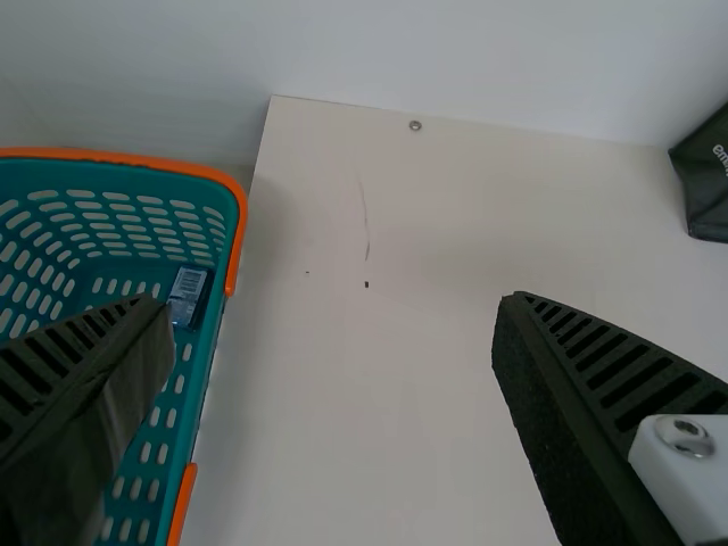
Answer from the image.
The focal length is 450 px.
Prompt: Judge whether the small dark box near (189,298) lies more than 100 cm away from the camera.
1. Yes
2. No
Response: 2

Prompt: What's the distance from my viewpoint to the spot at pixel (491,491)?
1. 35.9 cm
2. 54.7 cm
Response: 1

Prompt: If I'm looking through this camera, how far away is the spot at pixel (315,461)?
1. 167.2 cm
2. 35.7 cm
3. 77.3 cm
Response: 2

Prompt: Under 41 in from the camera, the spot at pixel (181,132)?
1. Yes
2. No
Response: 1

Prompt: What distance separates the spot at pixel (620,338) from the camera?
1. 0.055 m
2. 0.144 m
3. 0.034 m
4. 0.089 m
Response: 4

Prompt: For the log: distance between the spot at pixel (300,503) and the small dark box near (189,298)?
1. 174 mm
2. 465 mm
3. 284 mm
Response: 3

